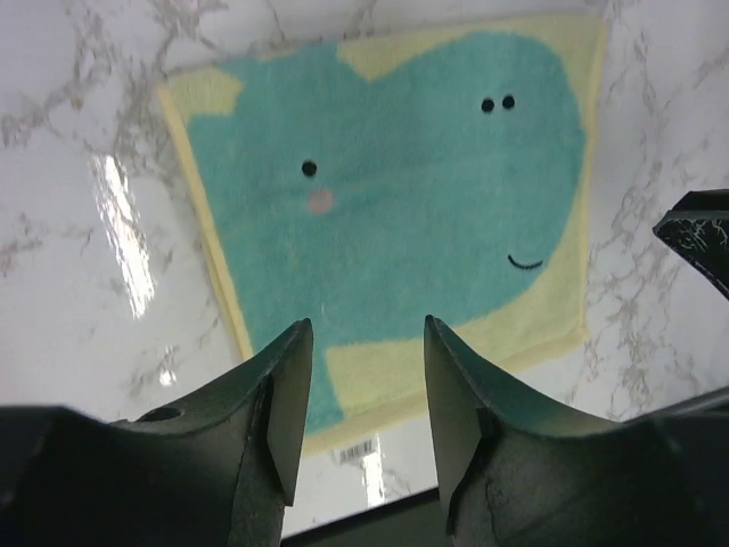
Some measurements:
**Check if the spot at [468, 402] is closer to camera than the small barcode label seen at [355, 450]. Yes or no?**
Yes

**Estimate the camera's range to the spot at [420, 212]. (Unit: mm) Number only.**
268

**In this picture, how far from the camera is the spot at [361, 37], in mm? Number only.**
236

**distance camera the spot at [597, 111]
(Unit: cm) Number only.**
29.8

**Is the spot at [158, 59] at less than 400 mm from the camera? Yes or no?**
Yes

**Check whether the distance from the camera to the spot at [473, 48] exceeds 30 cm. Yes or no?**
No

